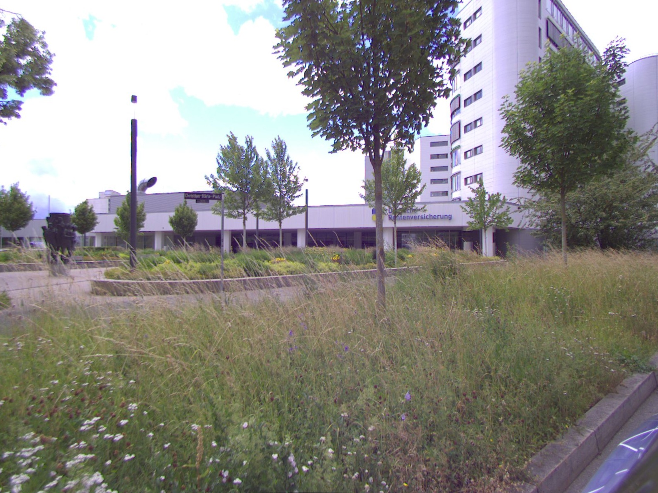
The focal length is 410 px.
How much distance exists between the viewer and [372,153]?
5945 mm

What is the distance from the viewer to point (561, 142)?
11379 mm

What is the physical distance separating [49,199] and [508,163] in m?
54.8

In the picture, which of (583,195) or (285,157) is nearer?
(583,195)

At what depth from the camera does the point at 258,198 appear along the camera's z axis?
20.7 meters

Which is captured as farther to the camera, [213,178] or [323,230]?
[323,230]

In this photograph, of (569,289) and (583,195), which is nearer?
(569,289)

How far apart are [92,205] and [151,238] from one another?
2018cm

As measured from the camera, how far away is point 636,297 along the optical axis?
7.02m

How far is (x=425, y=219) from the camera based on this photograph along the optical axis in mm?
42333

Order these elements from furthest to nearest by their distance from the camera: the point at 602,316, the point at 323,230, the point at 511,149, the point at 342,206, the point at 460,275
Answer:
the point at 323,230 → the point at 342,206 → the point at 511,149 → the point at 460,275 → the point at 602,316

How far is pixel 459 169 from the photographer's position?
54.6 m

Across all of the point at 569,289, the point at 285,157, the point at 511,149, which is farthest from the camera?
the point at 285,157

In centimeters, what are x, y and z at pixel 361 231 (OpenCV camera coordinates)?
(419, -195, 5375)

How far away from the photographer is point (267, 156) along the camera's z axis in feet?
74.9

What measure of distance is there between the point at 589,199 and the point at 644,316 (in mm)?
16759

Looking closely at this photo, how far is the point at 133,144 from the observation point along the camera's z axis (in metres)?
13.2

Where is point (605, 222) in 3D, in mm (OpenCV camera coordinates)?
(11672, -1004, 18046)

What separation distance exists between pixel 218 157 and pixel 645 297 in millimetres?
18270

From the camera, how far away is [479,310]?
7080 millimetres

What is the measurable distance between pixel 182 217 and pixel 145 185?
28289 millimetres

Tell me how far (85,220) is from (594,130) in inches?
1492

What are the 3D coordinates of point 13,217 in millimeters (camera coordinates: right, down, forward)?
(-23544, -2048, 29085)
